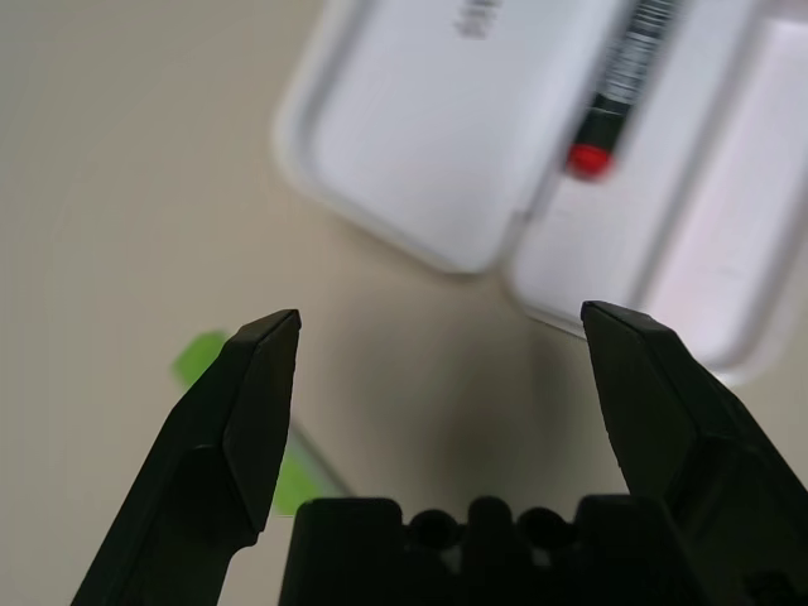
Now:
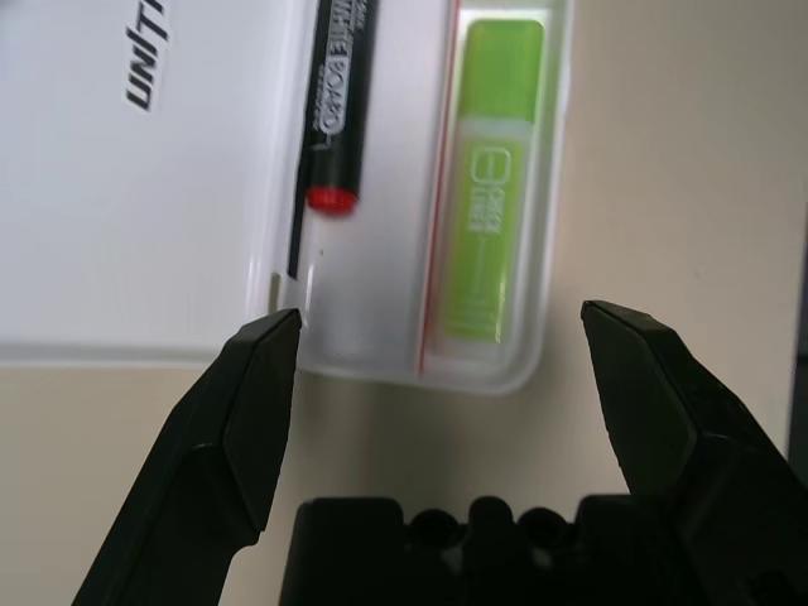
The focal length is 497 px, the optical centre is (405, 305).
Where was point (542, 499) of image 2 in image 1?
hidden
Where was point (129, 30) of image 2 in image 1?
out of view
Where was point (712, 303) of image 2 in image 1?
out of view
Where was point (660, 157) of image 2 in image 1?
out of view
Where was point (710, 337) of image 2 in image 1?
out of view
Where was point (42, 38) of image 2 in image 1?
out of view
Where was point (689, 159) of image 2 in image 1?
out of view
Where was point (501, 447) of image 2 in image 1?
hidden
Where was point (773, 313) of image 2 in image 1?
out of view
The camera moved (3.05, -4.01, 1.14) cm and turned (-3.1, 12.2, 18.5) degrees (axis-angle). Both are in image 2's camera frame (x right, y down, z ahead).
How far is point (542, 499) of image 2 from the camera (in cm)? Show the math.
In image 1: hidden, so can't triangulate
Estimated depth ≈ 16.2 cm
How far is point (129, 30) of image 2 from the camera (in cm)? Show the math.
In image 1: out of view, so can't triangulate
Estimated depth ≈ 13.6 cm
